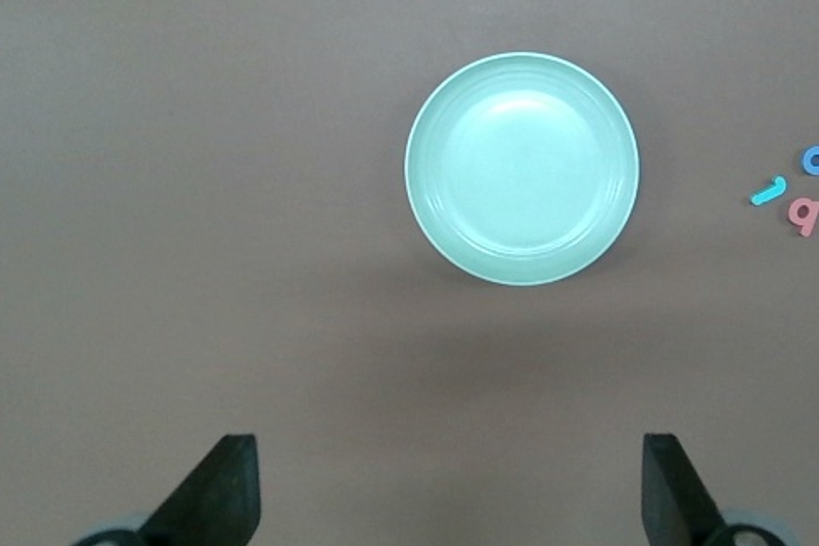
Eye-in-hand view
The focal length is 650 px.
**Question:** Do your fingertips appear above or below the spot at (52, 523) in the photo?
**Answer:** above

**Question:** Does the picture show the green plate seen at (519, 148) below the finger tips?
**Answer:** nope

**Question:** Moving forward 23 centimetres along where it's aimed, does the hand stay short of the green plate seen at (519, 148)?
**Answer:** yep

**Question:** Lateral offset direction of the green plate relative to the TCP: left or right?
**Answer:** right

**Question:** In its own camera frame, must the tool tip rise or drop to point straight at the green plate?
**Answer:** up

